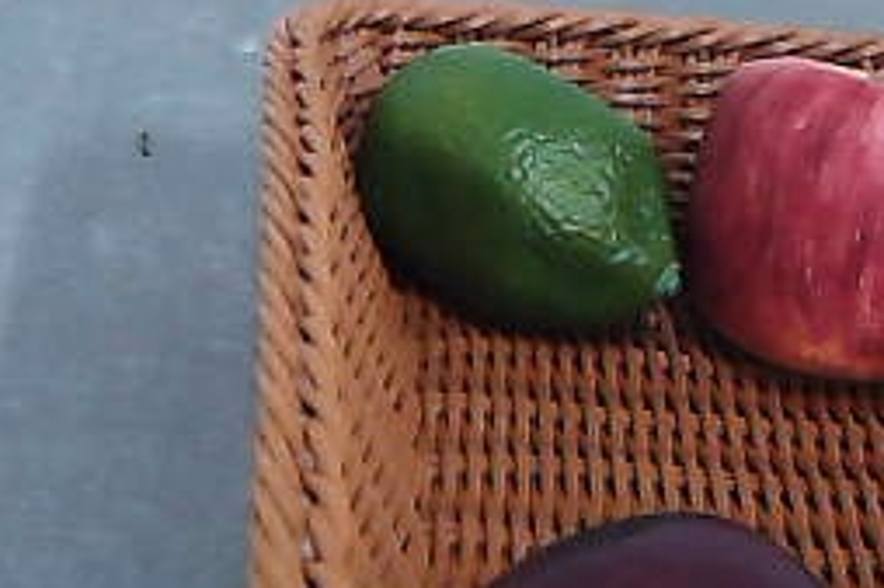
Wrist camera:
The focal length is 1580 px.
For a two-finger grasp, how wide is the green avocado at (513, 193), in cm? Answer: 5.6 cm.
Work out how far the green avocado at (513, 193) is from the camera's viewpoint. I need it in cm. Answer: 34.8 cm.
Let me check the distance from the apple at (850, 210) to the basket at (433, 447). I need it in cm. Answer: 10.0 cm.
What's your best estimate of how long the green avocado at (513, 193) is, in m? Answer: 0.080 m.
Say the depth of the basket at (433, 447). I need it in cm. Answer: 33.6 cm.
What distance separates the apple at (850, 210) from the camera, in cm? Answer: 33.1 cm.
